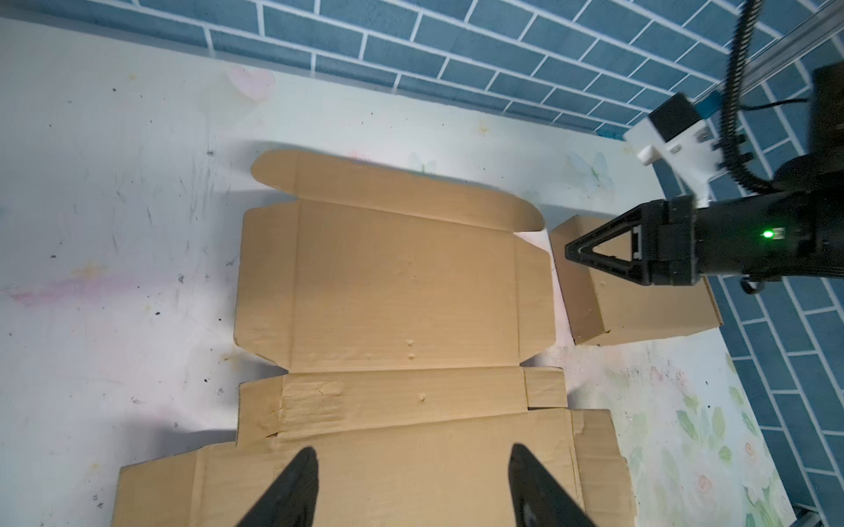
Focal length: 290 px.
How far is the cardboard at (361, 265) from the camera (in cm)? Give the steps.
Physical span ≈ 37.4 cm
Endpoints: (240, 257), (550, 280)
Apparent span = √((550 - 240)² + (280 - 257)²) = 311 px
Distance from the camera = focal length × physical span / apparent span = 290 × 37.4 / 311 = 34.9 cm
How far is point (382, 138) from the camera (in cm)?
40.8
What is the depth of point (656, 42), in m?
0.479
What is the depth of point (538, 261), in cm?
40.9
